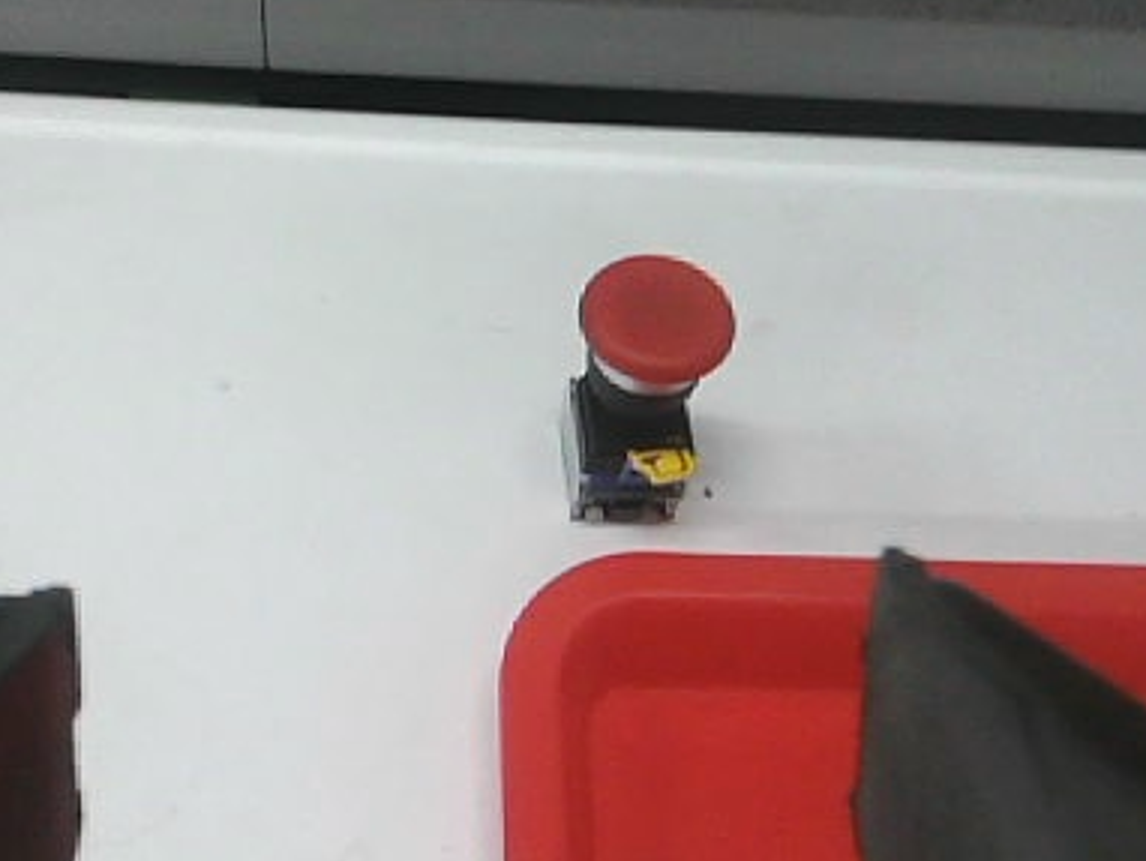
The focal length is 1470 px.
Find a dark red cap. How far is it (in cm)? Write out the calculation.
Position in the image: (655, 316)
Edges: (580, 321), (733, 321)
Apparent span = 733 − 580 = 153 px
True span ≈ 3.7 cm
Depth = focal length × true span / apparent span = 1470 × 3.7 / 153 = 35.5 cm
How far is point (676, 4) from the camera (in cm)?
45.5
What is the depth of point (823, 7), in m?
0.454
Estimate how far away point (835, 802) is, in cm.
36.0
